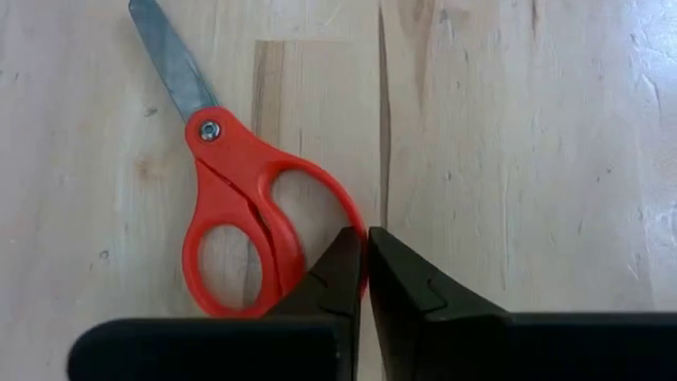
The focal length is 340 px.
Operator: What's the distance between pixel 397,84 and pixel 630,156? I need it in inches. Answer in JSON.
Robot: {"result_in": 3}
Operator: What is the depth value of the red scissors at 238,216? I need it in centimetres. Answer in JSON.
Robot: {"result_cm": 10}
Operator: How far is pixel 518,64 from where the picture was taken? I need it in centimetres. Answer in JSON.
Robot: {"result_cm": 11}
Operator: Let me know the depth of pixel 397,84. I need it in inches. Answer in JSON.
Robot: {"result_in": 4}
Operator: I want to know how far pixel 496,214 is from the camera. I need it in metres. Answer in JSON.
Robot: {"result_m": 0.10}
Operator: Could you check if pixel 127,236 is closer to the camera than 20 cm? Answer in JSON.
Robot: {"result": true}
